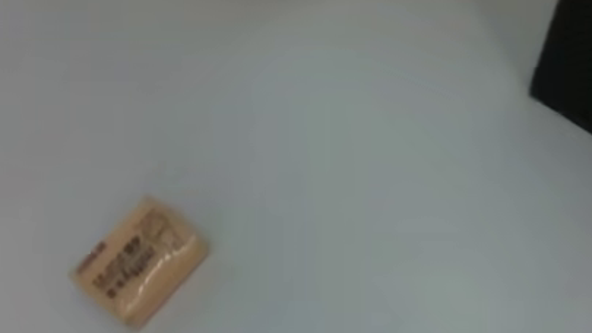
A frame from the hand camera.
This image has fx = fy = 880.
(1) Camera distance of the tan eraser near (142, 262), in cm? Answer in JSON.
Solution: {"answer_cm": 24.1}
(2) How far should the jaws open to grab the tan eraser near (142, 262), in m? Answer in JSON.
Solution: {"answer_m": 0.032}
